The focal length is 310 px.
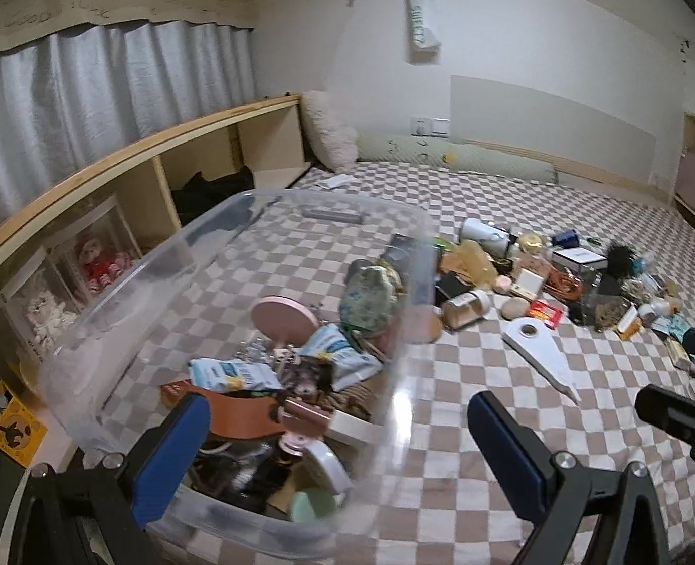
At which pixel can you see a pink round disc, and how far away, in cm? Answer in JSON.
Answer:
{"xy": [285, 314], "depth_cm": 40.1}

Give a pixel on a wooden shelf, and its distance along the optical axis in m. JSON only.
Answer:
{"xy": [138, 163], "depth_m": 0.389}

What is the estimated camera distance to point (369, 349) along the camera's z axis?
1.224 feet

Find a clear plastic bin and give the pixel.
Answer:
(404, 313)

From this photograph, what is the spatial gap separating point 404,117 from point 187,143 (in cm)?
91.1

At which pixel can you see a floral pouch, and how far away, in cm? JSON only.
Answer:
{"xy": [369, 298], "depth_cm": 39.3}

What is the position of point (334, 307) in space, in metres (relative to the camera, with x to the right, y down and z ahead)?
(-0.023, 0.043, 0.528)

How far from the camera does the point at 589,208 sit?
0.903m

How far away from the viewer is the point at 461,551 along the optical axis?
20.5cm

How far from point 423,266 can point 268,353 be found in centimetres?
22.3

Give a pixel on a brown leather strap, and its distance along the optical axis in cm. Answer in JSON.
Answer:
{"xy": [243, 416], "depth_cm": 26.3}

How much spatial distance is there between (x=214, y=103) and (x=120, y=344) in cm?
108.8

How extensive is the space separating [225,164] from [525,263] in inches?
40.50

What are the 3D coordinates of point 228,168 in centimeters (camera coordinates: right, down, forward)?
(-44.7, -44.2, 105.6)

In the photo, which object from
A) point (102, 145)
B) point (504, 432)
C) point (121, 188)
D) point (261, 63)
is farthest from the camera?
point (261, 63)

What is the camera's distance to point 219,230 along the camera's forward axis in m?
0.367

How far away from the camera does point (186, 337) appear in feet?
1.495

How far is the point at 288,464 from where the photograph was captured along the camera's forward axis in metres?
0.259

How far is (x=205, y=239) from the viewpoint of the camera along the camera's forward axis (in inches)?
13.51

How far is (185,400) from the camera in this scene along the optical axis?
0.305ft

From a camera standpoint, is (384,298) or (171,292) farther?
(384,298)
